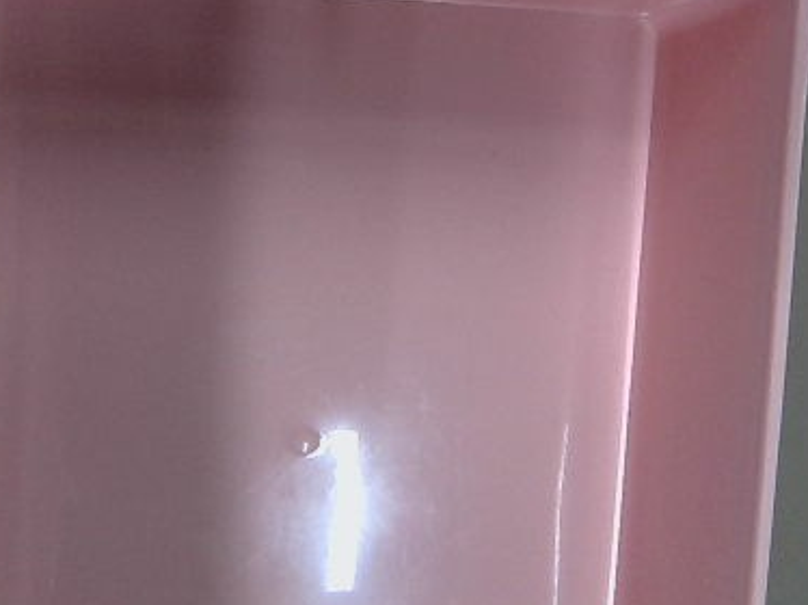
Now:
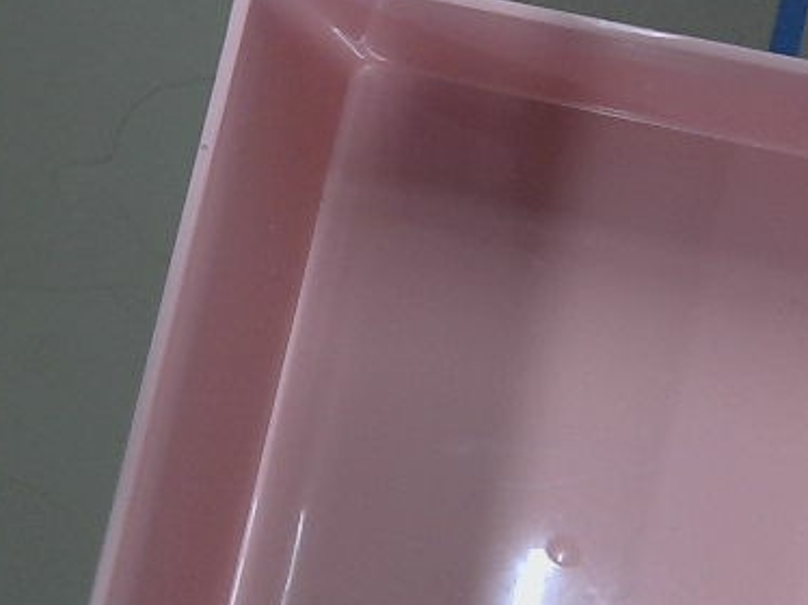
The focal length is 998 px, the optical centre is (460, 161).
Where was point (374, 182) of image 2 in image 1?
[38, 98]
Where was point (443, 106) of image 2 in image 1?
[100, 4]
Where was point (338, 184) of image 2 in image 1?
out of view
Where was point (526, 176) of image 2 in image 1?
[204, 66]
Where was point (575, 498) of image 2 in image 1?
[309, 386]
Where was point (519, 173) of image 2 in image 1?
[196, 65]
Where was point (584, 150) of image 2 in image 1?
[261, 30]
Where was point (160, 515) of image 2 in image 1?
out of view
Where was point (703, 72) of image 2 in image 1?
out of view
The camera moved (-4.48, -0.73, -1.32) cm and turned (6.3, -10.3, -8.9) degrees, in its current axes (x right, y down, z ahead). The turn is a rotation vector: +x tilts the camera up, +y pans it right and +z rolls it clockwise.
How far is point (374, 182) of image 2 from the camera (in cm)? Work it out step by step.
Match in image 1: (38, 98)
Lens distortion: small
Without the rotation = (38, 98) rotated by (-6.3, 10.3, 8.9) degrees = (243, 161)
Disparity in x = 243 - 374 = -131 px
Pixels from centre = 243 - 460 = -217 px
Depth = (focal length · move right - pixels from centre · move ahead) / disparity = (998 · (-4.48) - (-217) · (-1.32)) / (-131) = (-4471.04 - 286.44) / (-131) = -4757.48 / (-131) = 36.3 cm
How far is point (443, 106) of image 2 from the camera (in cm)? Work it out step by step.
Match in image 1: (100, 4)
Lens distortion: small
Without the rotation = (100, 4) rotated by (-6.3, 10.3, 8.9) degrees = (313, 82)
Disparity in x = 313 - 443 = -130 px
Pixels from centre = 313 - 460 = -147 px
Depth = (focal length · move right - pixels from centre · move ahead) / disparity = (998 · (-4.48) - (-147) · (-1.32)) / (-130) = (-4471.04 - 194.04) / (-130) = -4665.08 / (-130) = 35.9 cm
